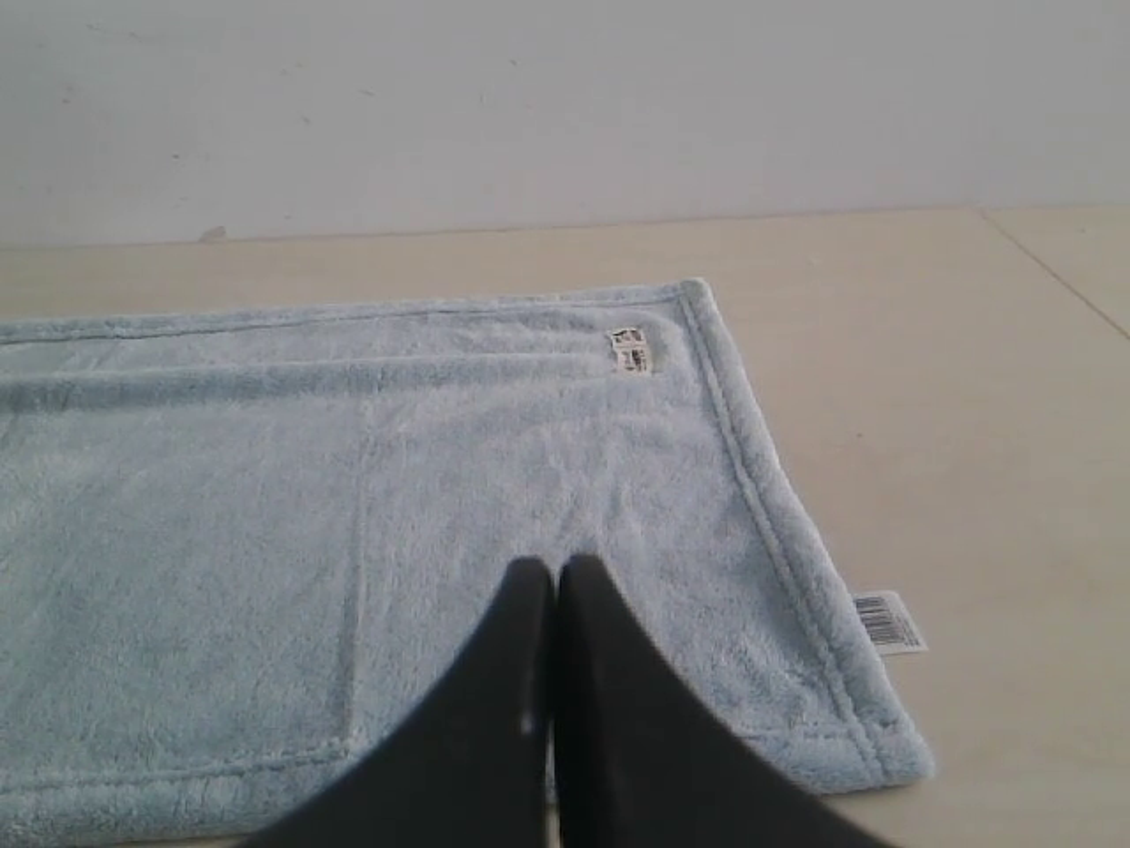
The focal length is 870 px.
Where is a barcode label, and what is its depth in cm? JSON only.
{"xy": [885, 622], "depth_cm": 34.2}
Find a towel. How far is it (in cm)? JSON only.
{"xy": [316, 511], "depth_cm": 40.2}
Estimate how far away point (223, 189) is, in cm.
65.8
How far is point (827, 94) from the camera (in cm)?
63.8
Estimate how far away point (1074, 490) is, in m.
0.405
